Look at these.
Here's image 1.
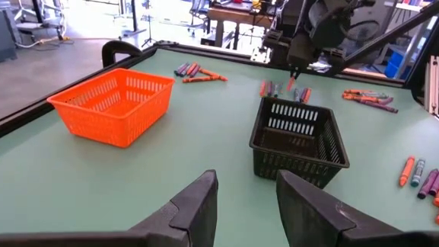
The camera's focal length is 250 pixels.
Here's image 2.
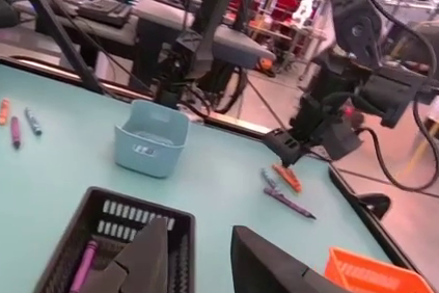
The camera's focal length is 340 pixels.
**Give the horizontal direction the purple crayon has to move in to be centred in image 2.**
right

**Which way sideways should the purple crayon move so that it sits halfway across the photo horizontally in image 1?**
left

